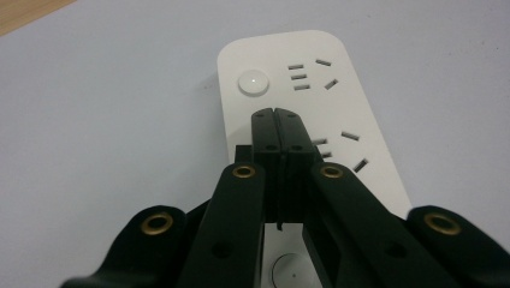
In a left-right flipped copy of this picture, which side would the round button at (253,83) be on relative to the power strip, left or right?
right
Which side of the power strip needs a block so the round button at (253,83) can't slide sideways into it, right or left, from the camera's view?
left
